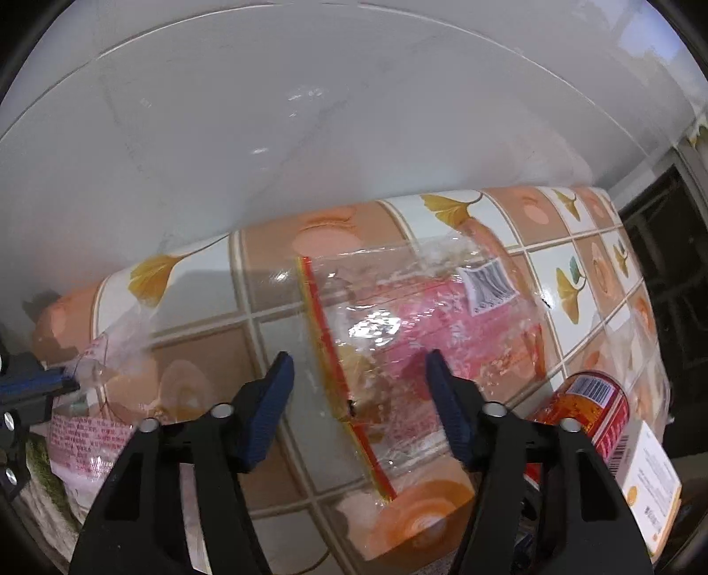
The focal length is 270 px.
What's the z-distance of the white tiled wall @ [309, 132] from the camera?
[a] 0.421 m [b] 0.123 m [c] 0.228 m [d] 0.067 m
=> [b] 0.123 m
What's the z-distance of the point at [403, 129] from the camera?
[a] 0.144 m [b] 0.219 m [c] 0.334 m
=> [a] 0.144 m
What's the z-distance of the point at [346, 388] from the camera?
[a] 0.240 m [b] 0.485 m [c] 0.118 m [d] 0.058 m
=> [c] 0.118 m
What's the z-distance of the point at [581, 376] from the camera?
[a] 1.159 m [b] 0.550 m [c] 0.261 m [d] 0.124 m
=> [d] 0.124 m
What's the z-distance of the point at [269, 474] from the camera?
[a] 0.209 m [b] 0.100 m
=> [b] 0.100 m
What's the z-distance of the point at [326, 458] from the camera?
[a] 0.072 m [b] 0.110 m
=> [b] 0.110 m
